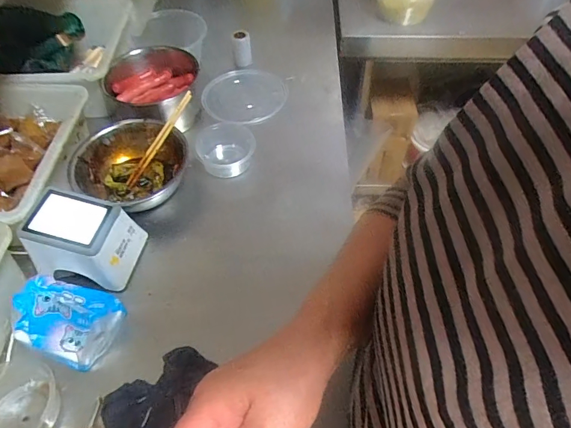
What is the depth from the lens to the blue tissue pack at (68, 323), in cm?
51.1
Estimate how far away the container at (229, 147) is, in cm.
71.2
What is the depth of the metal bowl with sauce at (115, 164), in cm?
65.5
